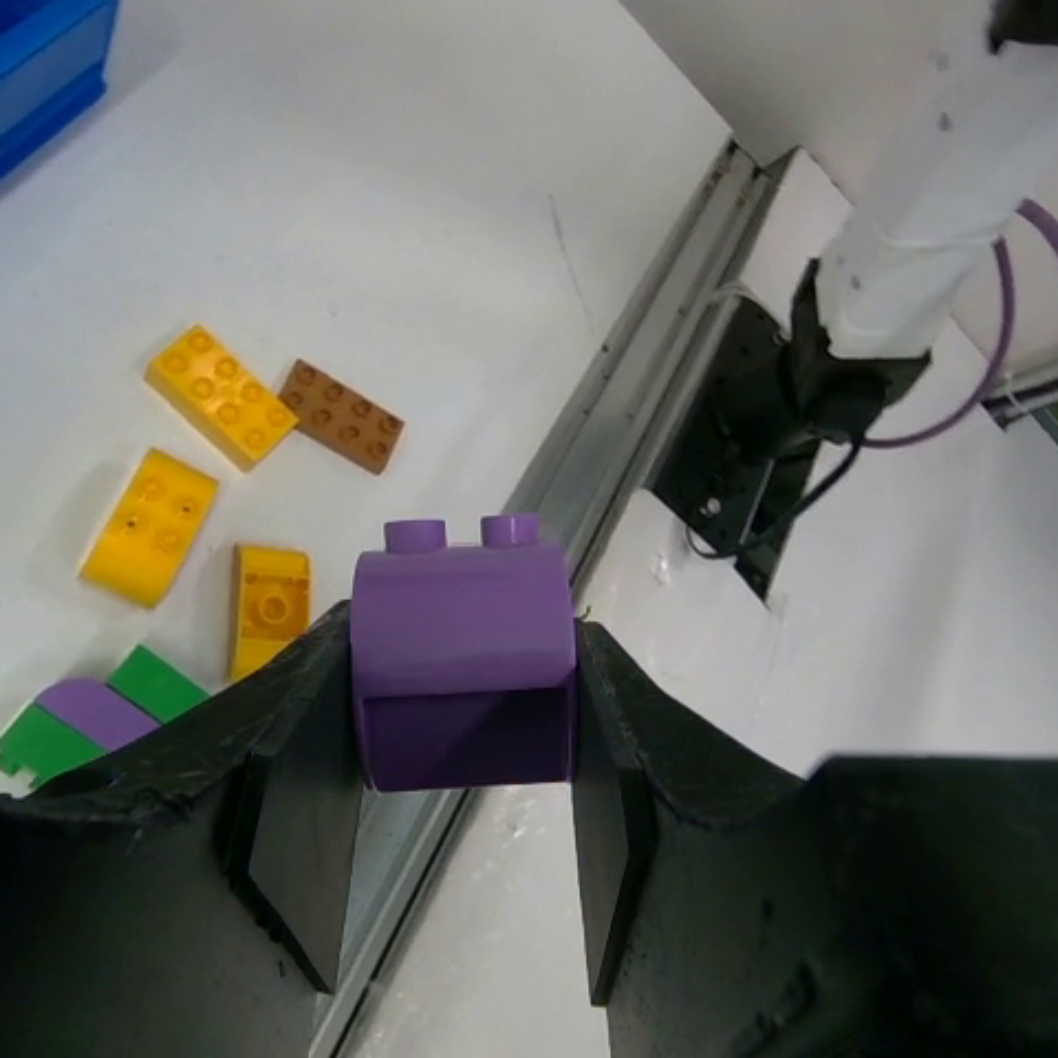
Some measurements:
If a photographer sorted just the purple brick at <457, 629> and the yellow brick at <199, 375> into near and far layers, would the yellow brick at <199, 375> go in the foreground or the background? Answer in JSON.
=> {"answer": "the background"}
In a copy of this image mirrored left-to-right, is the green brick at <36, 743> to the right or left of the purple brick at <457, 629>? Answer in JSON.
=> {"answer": "right"}
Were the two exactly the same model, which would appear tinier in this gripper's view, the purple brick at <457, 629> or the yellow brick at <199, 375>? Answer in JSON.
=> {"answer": "the yellow brick"}
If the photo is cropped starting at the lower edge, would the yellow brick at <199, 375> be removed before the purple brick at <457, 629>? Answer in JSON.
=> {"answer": "no"}
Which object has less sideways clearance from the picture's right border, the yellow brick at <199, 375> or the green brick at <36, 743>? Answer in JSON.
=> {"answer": "the yellow brick"}
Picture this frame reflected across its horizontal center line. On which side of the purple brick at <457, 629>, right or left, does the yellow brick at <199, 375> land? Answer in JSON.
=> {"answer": "left"}
